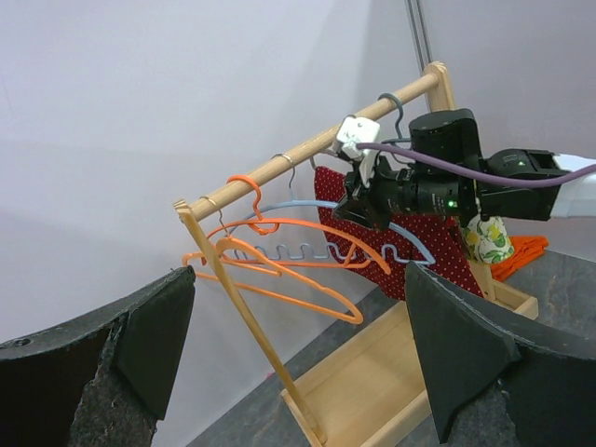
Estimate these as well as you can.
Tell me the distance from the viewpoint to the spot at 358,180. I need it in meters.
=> About 0.462 m from the camera.
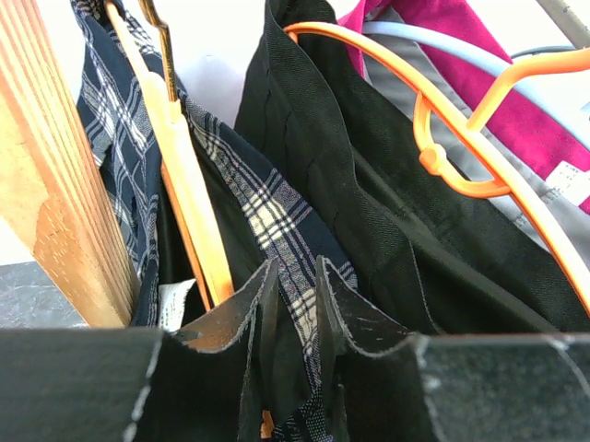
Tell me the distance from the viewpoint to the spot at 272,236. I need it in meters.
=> About 0.227 m from the camera.
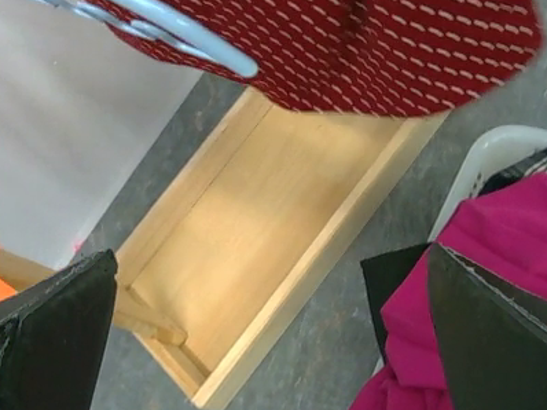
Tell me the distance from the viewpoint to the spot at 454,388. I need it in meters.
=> About 0.127 m from the camera.
